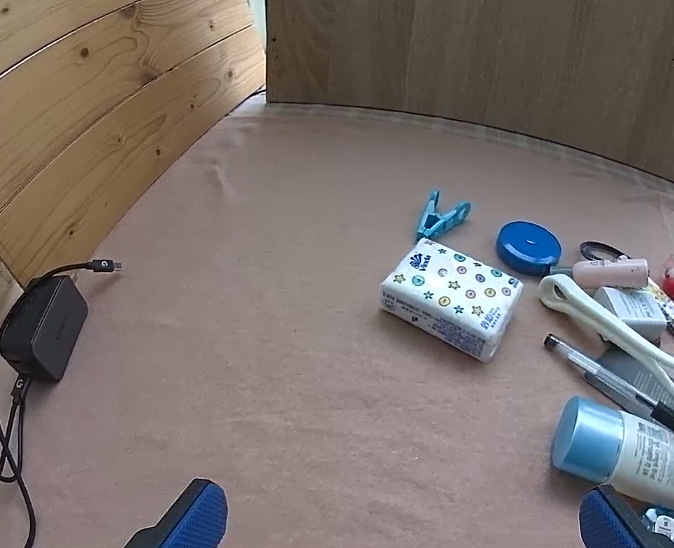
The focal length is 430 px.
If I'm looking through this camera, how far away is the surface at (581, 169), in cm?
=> approximately 40.2cm
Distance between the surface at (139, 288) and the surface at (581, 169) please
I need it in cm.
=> approximately 43.5cm
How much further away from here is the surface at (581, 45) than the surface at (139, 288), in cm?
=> approximately 7.2cm
